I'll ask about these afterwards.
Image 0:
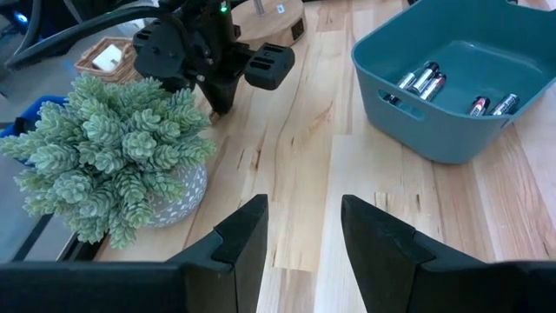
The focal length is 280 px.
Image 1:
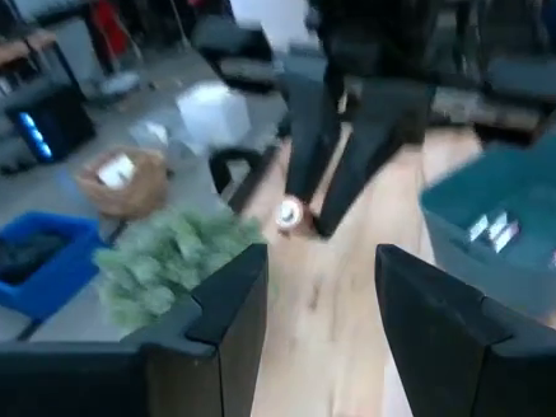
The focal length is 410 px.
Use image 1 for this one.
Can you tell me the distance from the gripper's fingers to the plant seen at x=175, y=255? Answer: 24.3 cm
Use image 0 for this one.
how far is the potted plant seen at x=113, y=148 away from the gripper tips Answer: 15.2 cm
